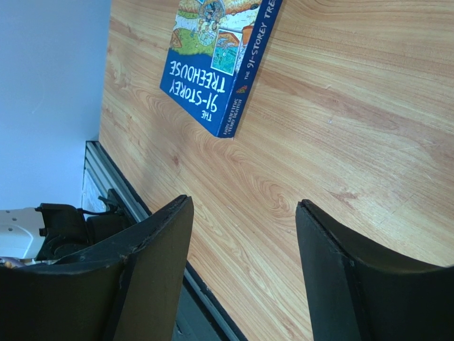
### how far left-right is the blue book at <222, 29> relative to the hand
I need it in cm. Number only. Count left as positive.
2.0

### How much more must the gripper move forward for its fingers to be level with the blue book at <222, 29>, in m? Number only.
0.210

